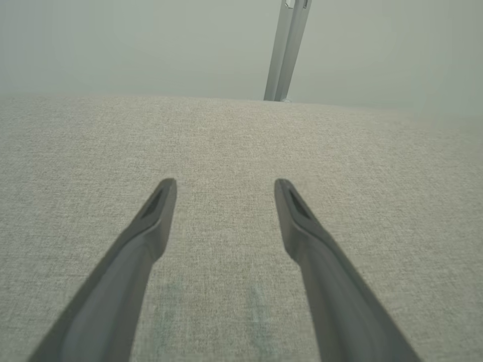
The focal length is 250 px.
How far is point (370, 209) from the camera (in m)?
0.198
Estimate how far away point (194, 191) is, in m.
0.201
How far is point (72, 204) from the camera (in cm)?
18.3
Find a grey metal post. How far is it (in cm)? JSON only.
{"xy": [292, 16], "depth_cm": 57.6}
